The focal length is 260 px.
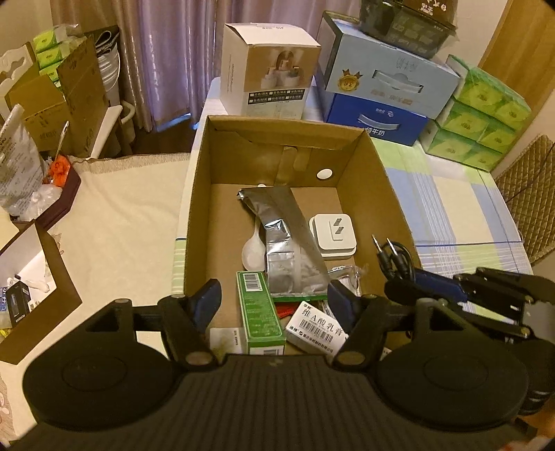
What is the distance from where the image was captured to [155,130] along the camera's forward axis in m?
1.48

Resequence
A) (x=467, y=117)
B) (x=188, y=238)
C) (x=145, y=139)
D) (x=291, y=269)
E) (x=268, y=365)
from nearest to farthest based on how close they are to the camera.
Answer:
(x=268, y=365) → (x=188, y=238) → (x=291, y=269) → (x=467, y=117) → (x=145, y=139)

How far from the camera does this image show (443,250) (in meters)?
0.39

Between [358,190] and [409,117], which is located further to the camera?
[409,117]

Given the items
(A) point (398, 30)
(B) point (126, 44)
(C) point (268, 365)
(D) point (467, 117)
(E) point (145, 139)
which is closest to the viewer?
(C) point (268, 365)

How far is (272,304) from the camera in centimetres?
22.3

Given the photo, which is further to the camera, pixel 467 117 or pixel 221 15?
pixel 221 15

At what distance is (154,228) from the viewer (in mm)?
625

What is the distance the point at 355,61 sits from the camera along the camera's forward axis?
372mm

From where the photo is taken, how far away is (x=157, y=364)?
0.05 meters

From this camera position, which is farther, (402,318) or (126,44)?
(126,44)

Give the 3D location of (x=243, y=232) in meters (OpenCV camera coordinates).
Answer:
(-0.044, 0.017, 0.349)

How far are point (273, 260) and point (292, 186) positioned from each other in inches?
6.41

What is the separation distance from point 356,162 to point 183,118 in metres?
1.53

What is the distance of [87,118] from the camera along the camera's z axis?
0.74 m

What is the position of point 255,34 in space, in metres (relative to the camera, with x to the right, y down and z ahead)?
(-0.033, -0.292, 0.328)

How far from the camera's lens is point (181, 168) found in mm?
739

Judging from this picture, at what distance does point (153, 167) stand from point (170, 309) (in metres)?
0.75

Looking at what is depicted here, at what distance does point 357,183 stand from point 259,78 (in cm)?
22.3

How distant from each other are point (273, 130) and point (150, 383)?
301 mm

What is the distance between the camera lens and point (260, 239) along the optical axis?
0.33 metres

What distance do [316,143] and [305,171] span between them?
2.20 inches

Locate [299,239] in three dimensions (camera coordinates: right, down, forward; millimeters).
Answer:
(27, 22, 296)
